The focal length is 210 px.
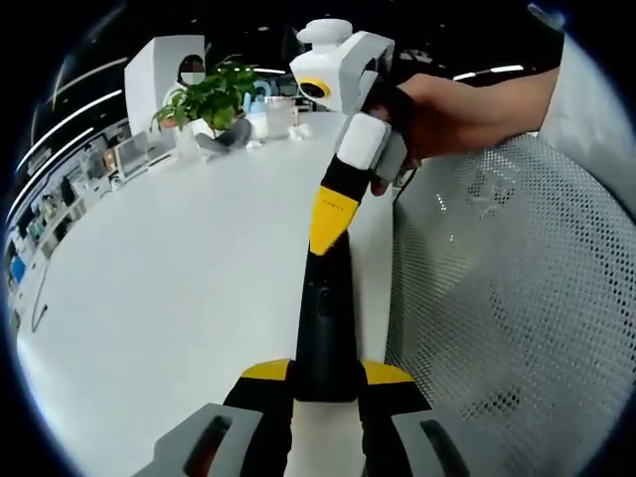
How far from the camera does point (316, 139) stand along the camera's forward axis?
1.751 ft

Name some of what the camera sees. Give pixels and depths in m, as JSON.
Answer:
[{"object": "black remote", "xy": [324, 329], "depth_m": 0.125}, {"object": "white desk", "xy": [159, 287], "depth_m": 0.164}]

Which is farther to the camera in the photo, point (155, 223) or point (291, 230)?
point (155, 223)

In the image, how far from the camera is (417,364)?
13.4cm

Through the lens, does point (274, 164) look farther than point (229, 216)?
Yes

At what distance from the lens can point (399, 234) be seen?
23.4 cm

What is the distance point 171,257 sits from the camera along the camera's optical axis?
0.195 meters

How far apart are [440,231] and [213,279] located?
0.721ft

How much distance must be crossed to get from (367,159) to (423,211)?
12.4 cm

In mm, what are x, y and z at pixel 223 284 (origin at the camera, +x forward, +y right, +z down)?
(170, -95, 26)

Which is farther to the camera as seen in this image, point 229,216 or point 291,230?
point 229,216

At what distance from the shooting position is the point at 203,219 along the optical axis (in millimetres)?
249

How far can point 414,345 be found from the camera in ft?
0.482

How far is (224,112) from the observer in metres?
0.464

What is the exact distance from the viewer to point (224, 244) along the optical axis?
8.22 inches

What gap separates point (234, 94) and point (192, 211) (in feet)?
1.495

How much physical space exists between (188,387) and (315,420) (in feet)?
0.301

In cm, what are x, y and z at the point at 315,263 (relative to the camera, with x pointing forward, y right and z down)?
(16.5, -1.1, 0.6)
